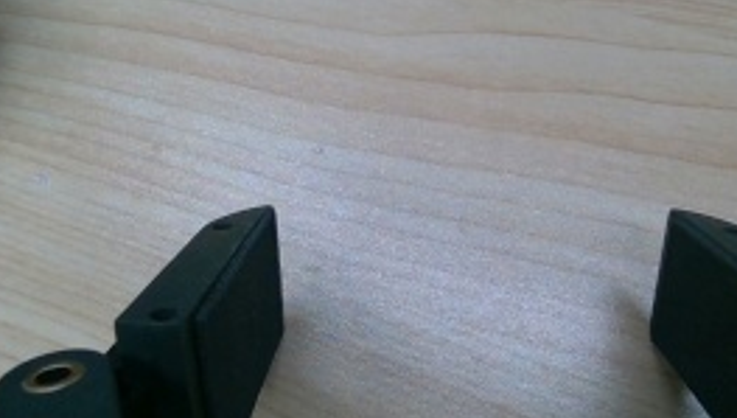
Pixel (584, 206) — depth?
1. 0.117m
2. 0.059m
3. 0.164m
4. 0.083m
1

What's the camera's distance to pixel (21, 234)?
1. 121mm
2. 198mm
1

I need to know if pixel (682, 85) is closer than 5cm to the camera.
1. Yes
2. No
2

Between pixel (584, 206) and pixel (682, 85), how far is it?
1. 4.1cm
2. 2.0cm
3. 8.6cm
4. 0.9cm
1

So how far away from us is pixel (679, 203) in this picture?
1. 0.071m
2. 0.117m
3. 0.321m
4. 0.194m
2

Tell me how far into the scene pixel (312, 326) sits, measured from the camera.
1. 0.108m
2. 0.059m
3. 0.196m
1

